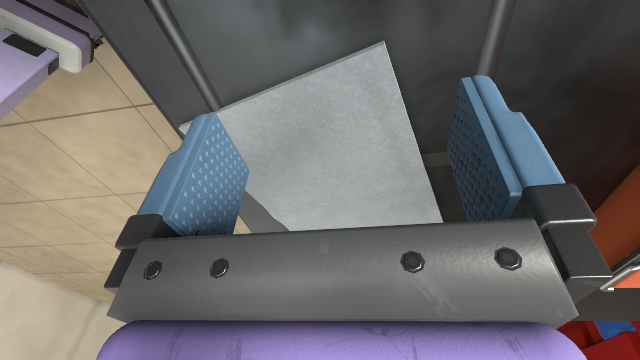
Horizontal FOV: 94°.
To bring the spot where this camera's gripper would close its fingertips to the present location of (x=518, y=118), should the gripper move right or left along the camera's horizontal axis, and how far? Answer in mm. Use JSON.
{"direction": "right", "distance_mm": 52}

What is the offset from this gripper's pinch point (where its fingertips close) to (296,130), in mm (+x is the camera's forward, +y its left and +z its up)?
(93, 24, 16)

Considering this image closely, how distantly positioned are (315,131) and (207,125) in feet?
0.37

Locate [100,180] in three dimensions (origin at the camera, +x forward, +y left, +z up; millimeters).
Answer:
(1636, 1206, -3)

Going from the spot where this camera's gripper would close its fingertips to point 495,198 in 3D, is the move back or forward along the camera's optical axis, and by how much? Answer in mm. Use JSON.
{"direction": "back", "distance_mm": 48}

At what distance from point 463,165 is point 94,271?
353.4 centimetres

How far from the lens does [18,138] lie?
1.41 m

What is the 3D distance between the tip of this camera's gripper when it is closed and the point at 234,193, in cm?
5.3

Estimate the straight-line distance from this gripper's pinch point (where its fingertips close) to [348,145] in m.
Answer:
0.10

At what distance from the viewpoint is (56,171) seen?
1.59m

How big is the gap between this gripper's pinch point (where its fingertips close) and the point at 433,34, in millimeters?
90

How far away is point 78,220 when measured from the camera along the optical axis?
2.01 m

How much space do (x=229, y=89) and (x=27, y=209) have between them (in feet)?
8.34

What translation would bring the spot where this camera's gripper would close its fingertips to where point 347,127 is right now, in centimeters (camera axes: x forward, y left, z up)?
(8.8, -1.3, 1.8)

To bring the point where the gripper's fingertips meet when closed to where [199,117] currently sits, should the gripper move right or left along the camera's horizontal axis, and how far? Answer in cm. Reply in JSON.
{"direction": "left", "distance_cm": 5.7}

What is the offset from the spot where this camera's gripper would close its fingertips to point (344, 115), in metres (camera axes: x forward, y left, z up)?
(0.079, -0.010, 0.024)

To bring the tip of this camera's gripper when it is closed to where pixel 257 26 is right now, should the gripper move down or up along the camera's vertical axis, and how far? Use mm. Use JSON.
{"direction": "up", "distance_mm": 66}

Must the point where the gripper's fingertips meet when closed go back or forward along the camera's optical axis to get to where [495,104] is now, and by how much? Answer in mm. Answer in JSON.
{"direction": "back", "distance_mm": 36}

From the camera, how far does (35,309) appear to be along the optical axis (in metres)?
2.93

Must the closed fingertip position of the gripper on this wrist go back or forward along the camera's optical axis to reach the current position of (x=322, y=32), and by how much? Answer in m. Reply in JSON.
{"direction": "forward", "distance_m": 0.039}
